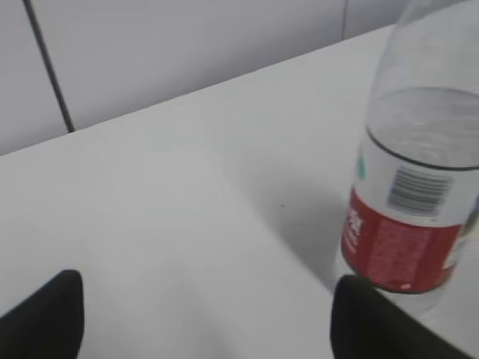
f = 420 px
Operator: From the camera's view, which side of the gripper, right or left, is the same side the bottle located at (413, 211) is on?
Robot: right
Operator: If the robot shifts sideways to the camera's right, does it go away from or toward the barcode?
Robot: toward
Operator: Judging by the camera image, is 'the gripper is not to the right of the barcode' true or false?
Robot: true
